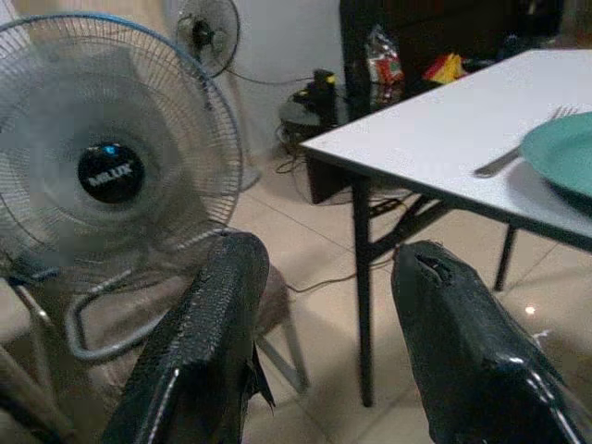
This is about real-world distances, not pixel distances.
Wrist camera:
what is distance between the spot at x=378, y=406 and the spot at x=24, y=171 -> roughly 83.6 centimeters
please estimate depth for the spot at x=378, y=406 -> roughly 87.3 centimeters
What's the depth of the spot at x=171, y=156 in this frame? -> roughly 62.7 centimeters
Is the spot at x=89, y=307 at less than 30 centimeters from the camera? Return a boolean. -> false
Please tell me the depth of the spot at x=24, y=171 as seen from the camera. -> roughly 54.0 centimeters
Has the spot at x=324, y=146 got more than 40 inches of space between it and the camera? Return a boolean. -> false
